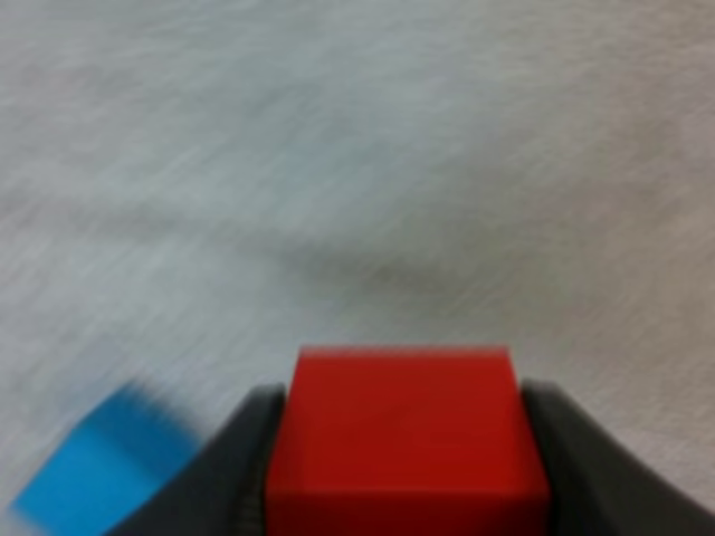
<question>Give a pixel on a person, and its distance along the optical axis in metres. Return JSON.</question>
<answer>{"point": null, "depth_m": null}</answer>
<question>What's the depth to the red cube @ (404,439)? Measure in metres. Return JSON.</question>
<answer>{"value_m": 0.108}</answer>
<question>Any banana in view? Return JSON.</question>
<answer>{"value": false}</answer>
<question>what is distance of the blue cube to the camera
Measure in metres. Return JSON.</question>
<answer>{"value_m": 0.218}</answer>
